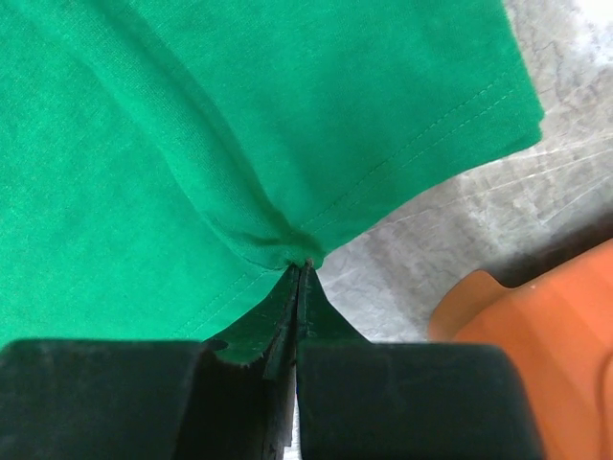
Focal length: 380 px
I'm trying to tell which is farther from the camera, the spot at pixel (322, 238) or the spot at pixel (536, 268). the spot at pixel (536, 268)
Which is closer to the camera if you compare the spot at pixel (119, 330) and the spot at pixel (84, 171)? the spot at pixel (84, 171)
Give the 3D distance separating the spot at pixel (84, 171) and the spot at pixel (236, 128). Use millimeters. 53 millimetres
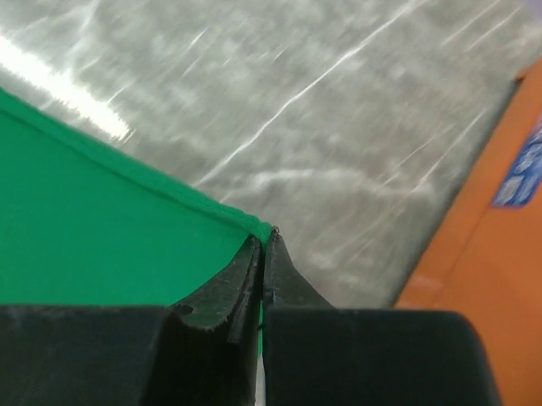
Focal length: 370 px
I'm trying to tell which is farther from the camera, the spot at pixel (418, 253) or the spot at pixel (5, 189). the spot at pixel (418, 253)
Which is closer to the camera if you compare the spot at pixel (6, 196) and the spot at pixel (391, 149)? the spot at pixel (6, 196)
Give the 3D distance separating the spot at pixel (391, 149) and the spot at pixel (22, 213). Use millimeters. 265 millimetres
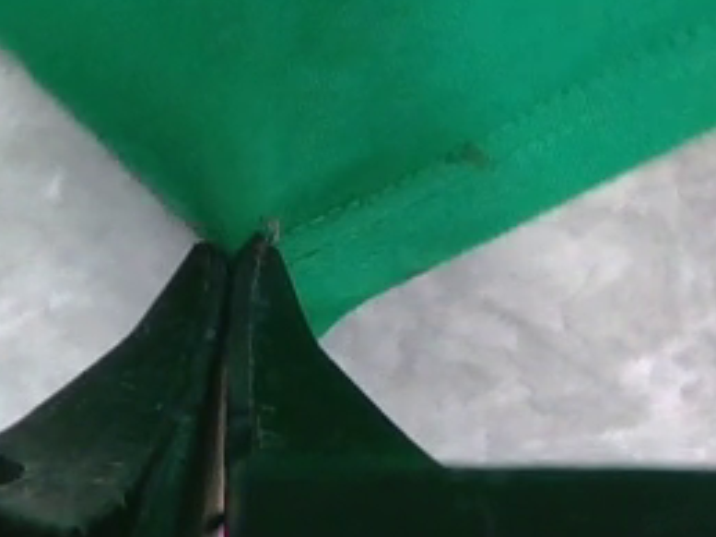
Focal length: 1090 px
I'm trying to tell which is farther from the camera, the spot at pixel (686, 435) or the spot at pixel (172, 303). the spot at pixel (686, 435)
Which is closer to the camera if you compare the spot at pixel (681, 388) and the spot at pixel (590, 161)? the spot at pixel (590, 161)
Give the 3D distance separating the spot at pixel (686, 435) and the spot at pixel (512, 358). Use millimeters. 68 millimetres
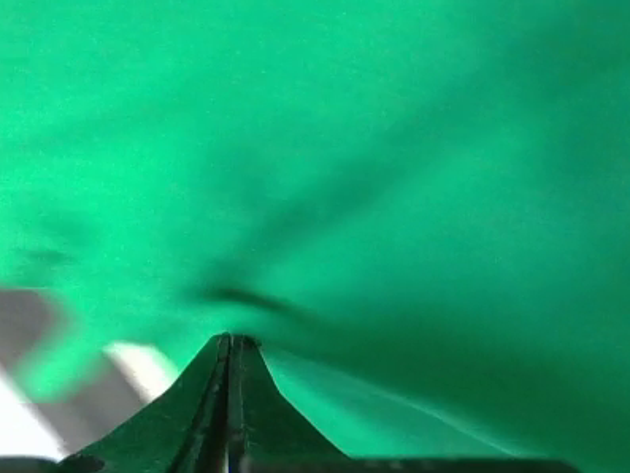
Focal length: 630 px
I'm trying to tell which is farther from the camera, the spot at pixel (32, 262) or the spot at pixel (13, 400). the spot at pixel (13, 400)
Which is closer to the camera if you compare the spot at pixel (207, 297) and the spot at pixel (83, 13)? the spot at pixel (83, 13)
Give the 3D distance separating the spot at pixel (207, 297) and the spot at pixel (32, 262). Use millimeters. 70 millimetres
